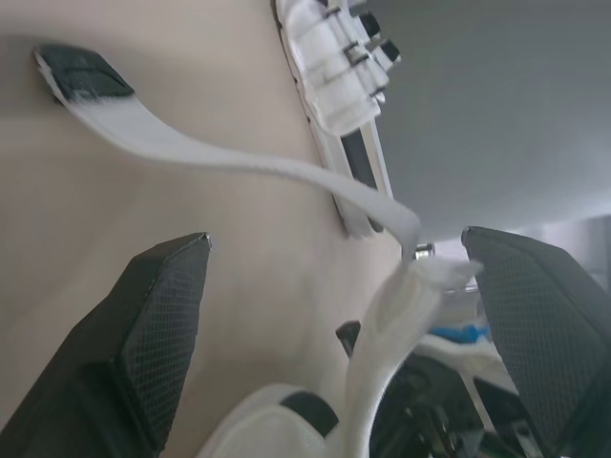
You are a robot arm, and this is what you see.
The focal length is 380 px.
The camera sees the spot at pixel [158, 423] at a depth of 6.6 cm.
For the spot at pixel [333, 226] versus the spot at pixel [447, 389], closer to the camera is the spot at pixel [447, 389].
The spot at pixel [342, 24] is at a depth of 29.5 cm.
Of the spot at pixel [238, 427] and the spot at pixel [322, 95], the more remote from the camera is the spot at pixel [322, 95].
